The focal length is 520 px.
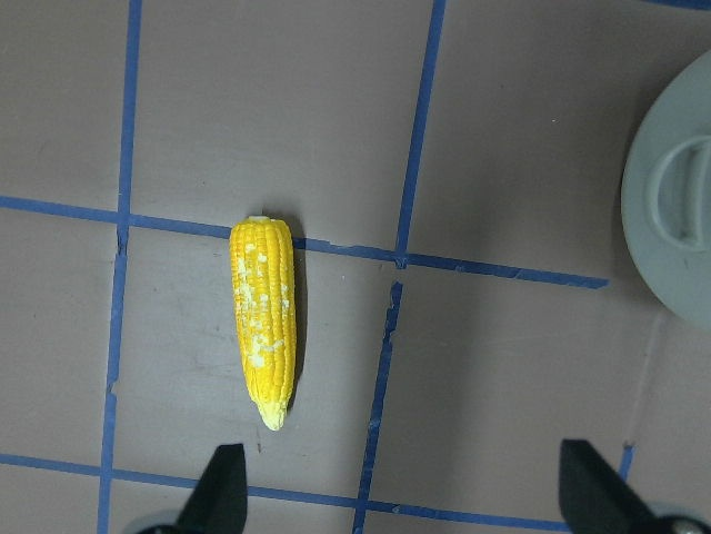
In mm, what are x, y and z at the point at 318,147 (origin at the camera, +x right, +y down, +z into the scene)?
(-33, -100, 425)

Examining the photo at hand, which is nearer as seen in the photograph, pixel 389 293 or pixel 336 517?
pixel 389 293

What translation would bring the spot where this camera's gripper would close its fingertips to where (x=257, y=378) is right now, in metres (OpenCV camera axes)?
(-0.094, 0.031, 0.255)

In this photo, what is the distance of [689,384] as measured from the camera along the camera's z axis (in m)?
0.465

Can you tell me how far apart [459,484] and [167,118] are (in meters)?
0.413

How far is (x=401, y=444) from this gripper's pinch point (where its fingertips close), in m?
0.330

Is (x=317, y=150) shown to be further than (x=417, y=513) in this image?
No

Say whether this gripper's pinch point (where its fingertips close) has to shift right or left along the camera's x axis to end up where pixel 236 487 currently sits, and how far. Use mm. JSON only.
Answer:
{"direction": "left", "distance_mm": 45}

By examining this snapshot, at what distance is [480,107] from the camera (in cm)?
42.0

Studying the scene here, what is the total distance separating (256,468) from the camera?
0.476 m

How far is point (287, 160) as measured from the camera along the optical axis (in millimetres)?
427

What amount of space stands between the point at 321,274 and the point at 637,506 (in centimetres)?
34.9

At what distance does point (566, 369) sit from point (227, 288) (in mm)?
308

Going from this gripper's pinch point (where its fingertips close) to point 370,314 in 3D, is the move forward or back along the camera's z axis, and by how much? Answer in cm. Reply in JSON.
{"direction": "forward", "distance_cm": 29.0}

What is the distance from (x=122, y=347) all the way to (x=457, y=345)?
11.62 inches

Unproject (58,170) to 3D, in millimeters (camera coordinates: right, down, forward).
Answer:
(-249, -81, 426)

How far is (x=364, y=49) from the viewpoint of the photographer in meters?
0.412

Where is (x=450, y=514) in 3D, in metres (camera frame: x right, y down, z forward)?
(0.087, 0.231, 0.486)

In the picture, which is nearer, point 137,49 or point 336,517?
point 137,49

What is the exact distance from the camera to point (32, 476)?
0.475m

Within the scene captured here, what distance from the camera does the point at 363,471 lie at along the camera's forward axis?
1.566 feet

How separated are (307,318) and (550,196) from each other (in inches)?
9.14

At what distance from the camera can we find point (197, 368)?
45.8 centimetres

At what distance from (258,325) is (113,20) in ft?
0.874

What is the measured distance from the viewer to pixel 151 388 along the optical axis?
46.1 cm
